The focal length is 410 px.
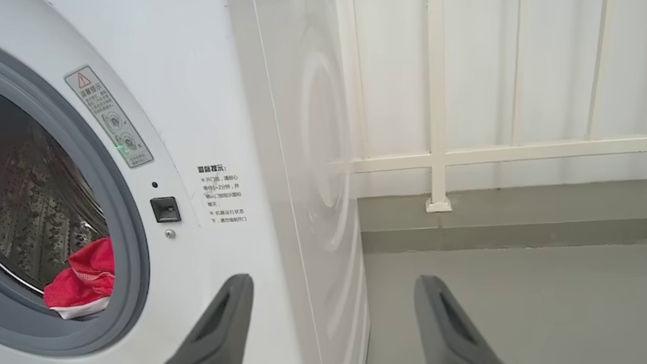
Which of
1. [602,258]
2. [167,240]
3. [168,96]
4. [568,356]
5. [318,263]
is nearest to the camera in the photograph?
[168,96]

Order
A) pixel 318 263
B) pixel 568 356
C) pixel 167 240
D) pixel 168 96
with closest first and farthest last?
pixel 168 96
pixel 167 240
pixel 318 263
pixel 568 356

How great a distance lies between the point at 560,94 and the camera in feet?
3.539

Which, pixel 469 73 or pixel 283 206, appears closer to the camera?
pixel 283 206

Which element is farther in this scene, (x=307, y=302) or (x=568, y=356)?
(x=568, y=356)

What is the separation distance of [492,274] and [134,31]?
3.075ft

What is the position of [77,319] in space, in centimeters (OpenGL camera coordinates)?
(-30.4, -17.0, -47.5)

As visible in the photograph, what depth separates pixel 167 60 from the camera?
271mm

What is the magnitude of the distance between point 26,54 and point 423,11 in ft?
3.107

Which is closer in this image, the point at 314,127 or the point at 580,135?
the point at 314,127

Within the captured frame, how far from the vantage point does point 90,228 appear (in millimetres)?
695

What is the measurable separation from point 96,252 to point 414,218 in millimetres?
835

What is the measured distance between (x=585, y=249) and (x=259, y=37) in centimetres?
104.6

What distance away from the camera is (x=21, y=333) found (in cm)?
42.9

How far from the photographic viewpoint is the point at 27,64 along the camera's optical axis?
1.014 feet

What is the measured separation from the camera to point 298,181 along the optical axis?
373mm

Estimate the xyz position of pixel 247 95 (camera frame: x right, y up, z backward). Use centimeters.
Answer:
(-5.1, 5.8, -27.5)

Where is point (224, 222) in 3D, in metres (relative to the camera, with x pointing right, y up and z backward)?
(-0.077, -0.031, -0.306)

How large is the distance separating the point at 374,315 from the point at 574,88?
2.588ft

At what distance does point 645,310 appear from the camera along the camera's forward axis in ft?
2.533

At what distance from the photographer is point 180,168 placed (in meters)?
0.297

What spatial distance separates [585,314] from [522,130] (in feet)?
1.720

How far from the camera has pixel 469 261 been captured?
103.2 centimetres
